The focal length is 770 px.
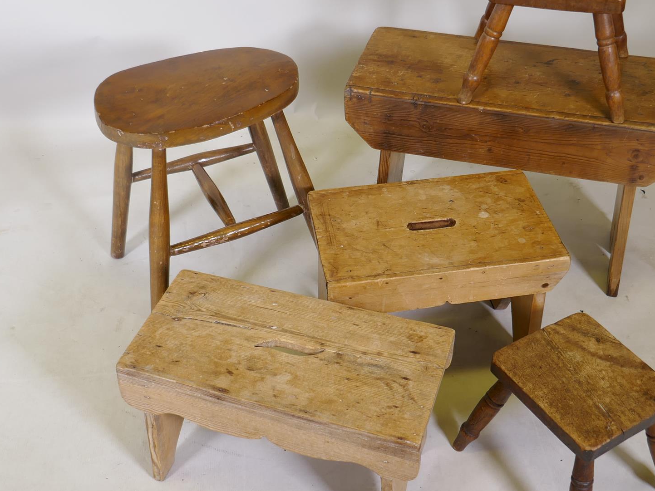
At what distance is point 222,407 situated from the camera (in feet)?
5.28

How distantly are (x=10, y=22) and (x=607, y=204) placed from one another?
90.9 inches

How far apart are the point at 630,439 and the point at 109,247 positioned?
1679 millimetres

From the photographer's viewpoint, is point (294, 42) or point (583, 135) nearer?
point (583, 135)

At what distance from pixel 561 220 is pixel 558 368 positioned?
106cm

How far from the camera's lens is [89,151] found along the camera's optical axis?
9.90 feet

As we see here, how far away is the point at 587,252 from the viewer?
251 cm

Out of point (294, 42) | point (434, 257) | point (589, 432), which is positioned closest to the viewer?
point (589, 432)

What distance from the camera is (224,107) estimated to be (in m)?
1.98

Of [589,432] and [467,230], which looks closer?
[589,432]

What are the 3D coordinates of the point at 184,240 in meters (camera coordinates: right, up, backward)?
(-0.44, 0.01, -2.37)

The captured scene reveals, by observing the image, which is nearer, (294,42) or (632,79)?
(632,79)

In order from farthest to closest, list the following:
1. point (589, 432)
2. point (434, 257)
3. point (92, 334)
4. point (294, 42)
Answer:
1. point (294, 42)
2. point (92, 334)
3. point (434, 257)
4. point (589, 432)

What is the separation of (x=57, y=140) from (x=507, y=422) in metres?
2.08

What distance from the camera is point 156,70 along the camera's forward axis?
2194mm

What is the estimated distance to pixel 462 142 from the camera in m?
2.25

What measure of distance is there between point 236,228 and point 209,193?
0.97 ft

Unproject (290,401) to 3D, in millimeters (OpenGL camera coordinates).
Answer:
(-74, -316, -1568)

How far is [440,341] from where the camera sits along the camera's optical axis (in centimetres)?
171

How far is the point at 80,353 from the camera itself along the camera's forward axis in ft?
7.12

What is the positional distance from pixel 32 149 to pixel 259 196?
96 cm

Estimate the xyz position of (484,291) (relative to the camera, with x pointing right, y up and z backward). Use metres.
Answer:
(0.39, -0.11, -1.89)

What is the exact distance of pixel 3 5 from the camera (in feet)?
9.53
